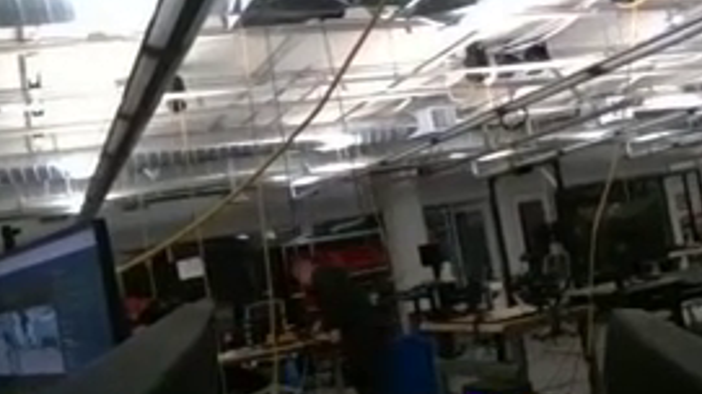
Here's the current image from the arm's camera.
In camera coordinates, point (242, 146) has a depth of 5.81 m.
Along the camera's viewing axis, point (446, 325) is 5.85 m out.
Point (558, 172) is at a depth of 5.47 m.
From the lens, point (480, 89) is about 5.97 m away.
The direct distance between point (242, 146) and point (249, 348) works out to 1.42 m.
